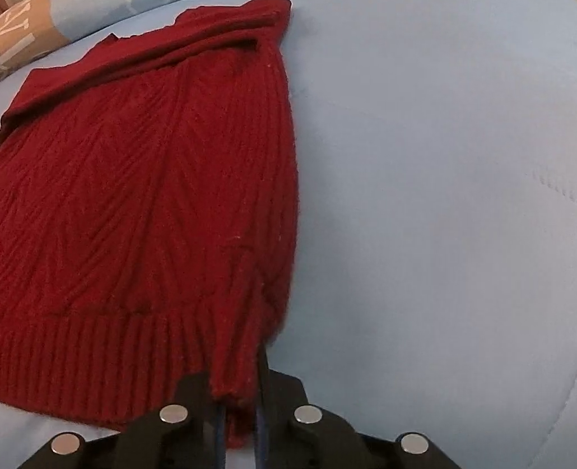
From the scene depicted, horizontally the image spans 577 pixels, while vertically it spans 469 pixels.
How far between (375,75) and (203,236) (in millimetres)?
197

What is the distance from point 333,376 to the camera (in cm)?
12.6

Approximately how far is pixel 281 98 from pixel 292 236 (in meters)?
0.127

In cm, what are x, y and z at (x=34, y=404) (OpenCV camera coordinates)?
(-12.7, 8.6, 12.5)

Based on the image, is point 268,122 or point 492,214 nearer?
point 492,214

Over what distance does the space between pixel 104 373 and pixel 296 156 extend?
0.153 meters

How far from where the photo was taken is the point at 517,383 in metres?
0.110

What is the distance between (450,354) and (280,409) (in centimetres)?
7.9

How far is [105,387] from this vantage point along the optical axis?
0.429 ft

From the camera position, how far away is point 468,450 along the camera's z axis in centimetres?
9.9

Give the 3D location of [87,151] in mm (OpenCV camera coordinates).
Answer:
(-161, -71, 243)

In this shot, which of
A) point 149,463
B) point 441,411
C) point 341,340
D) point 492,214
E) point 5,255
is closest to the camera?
point 149,463

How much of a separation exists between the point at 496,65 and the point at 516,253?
0.221 meters

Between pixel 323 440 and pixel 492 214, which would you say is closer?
pixel 323 440

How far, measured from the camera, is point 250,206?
6.59 inches

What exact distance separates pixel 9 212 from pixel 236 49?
0.264 metres

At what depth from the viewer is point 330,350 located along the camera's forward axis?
13.3 cm

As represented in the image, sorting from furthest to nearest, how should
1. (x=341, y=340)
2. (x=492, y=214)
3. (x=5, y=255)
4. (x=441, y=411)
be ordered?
1. (x=5, y=255)
2. (x=492, y=214)
3. (x=341, y=340)
4. (x=441, y=411)

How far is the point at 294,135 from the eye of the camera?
0.220 meters

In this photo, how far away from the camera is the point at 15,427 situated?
4.63 inches

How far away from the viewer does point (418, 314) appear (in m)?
0.137

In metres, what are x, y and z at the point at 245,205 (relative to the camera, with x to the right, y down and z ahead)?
(-0.021, -0.014, 0.169)
